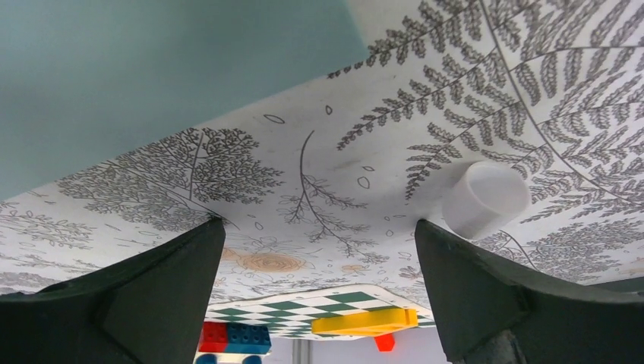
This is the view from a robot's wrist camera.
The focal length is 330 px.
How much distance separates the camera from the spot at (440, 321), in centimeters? 11.8 cm
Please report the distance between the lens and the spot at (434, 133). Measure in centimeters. 9.3 cm
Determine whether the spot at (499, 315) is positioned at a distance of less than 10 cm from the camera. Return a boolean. true
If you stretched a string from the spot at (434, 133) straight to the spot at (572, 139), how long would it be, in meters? 0.042 m
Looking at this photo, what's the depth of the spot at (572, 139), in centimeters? 9.5 cm
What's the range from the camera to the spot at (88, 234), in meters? 0.160 m
